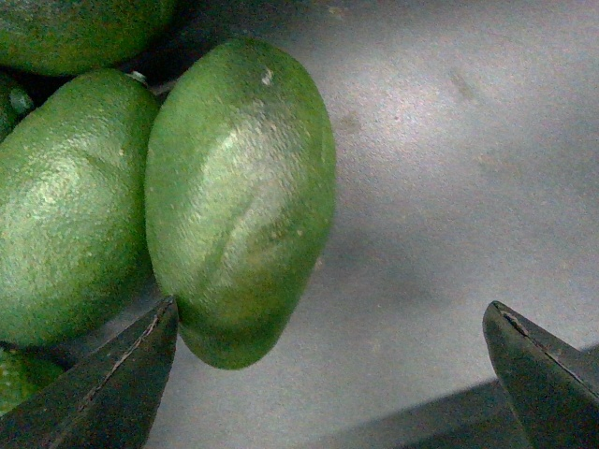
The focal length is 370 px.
(1) By how much, and which way, is the neighbour avocado at (65, 207) off to the side of the gripper? [millimetres] Answer in JSON. Use signs: + is right.
Solution: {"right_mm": -71}
(2) What's the z-distance of the neighbour avocado at (65, 207) from the camera? [millimetres] Answer in JSON.
Solution: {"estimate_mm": 100}
